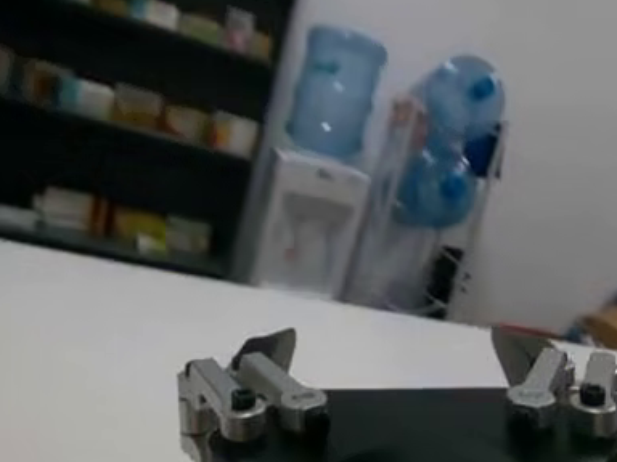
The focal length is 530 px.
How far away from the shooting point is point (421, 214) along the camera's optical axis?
1671 millimetres

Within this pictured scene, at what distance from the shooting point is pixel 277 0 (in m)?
1.808

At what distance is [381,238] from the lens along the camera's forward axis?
2.069 metres

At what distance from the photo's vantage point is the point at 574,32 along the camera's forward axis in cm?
198.1

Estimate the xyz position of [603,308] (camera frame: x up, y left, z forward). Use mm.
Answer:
(-361, -1363, 2309)

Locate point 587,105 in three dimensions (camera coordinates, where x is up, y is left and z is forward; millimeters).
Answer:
(524, -1158, 2064)

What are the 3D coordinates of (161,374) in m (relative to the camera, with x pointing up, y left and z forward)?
(-0.113, 0.114, 0.438)

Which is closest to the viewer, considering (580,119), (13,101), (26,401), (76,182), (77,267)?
(26,401)

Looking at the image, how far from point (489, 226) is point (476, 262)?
6.24 inches

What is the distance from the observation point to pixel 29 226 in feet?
5.465

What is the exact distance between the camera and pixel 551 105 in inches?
80.44

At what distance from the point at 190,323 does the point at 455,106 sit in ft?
4.246

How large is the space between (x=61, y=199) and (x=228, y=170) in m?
0.530

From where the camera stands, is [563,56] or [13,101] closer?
[13,101]

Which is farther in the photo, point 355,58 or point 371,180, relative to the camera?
point 371,180

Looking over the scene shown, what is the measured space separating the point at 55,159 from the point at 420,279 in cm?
138.3

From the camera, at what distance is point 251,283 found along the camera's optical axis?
1681 millimetres

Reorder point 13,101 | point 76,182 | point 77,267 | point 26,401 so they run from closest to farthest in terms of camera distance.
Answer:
point 26,401
point 77,267
point 13,101
point 76,182

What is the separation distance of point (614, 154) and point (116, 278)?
219.8 centimetres

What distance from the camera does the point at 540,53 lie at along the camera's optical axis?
198.4 cm

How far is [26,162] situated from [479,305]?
177.8cm

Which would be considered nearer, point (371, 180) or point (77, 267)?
point (77, 267)

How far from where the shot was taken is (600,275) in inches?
89.41
